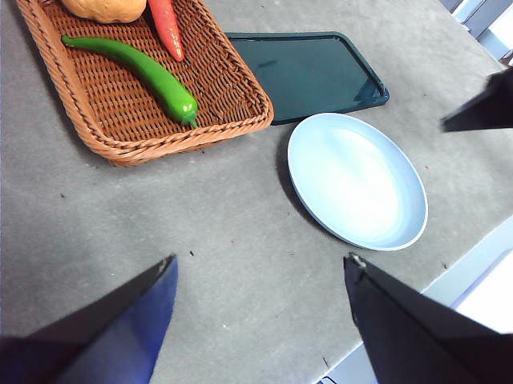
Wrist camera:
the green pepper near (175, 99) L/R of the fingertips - Left
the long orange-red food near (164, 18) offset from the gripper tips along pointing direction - 357 mm
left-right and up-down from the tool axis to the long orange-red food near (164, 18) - 114 mm to the left, then 114 mm up
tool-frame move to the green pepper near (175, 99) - 89 mm to the left, then 31 mm up, then 266 mm forward
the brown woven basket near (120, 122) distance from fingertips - 293 mm
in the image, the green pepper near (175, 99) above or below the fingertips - Above
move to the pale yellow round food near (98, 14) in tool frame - 180 mm to the left, then 116 mm up, then 331 mm forward
